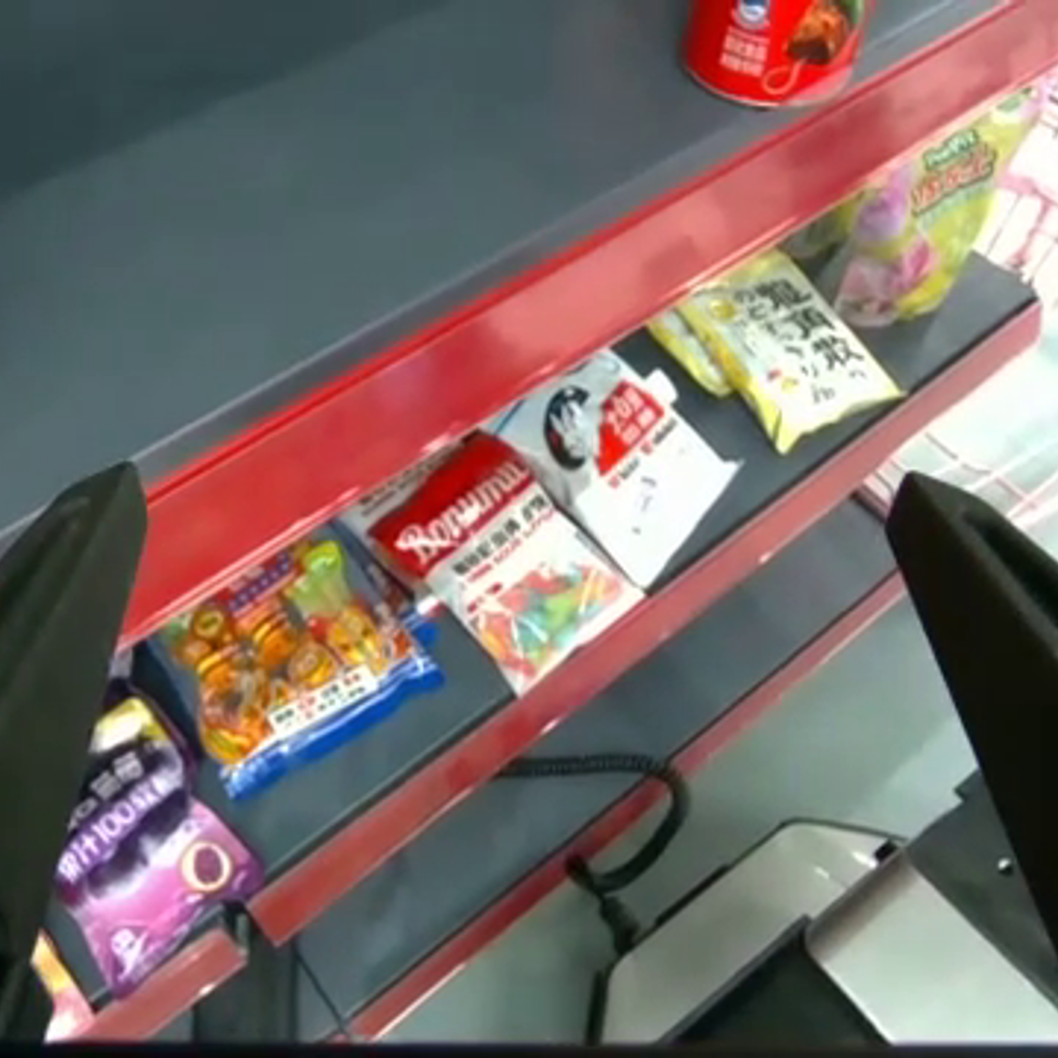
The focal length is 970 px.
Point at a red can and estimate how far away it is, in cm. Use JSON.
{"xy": [768, 48], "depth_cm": 35.7}
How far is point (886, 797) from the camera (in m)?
1.182
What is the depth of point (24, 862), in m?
0.089
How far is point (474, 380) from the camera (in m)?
0.324
